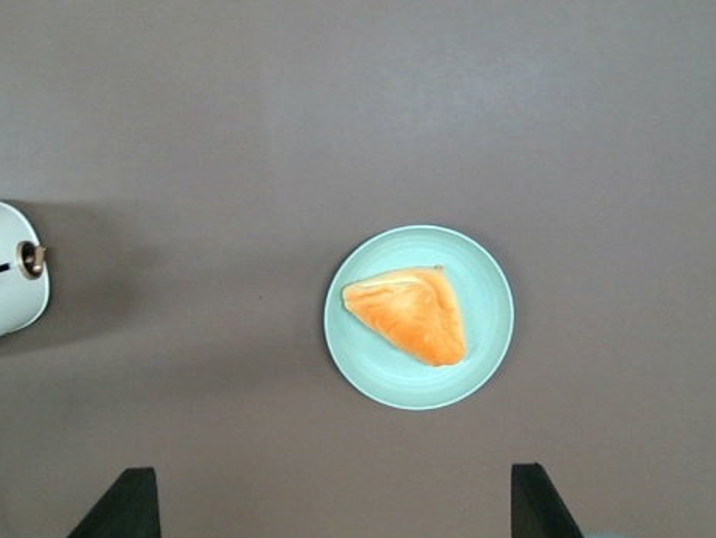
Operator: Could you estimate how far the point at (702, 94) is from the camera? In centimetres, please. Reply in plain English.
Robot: Measured from the camera, the point at (702, 94) is 61 cm away.
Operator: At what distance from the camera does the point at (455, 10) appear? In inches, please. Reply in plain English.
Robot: The point at (455, 10) appears at a camera distance of 24 in.
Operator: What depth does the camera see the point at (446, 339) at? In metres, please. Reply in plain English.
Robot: The point at (446, 339) appears at a camera distance of 0.62 m.
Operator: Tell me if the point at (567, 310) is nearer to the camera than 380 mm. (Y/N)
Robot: N
